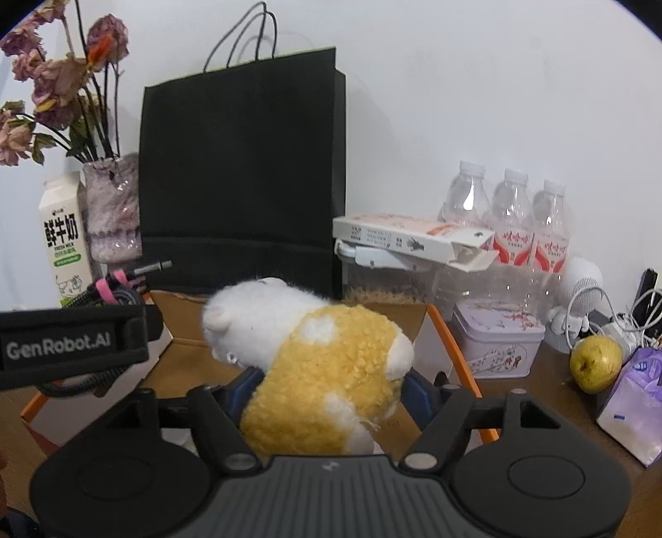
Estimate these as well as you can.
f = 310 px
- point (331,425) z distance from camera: 3.7in
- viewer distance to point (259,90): 9.7in
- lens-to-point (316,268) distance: 12.2in
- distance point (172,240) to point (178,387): 6.8in
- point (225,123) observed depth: 10.5in
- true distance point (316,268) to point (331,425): 9.0in
